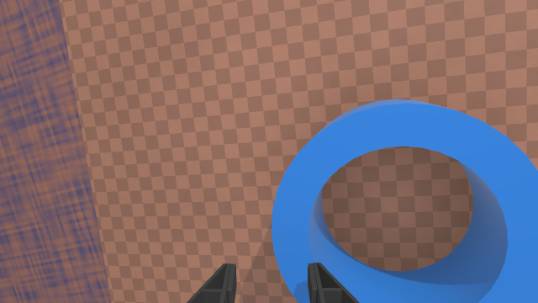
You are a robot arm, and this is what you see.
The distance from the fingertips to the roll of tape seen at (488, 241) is 3.7 in.
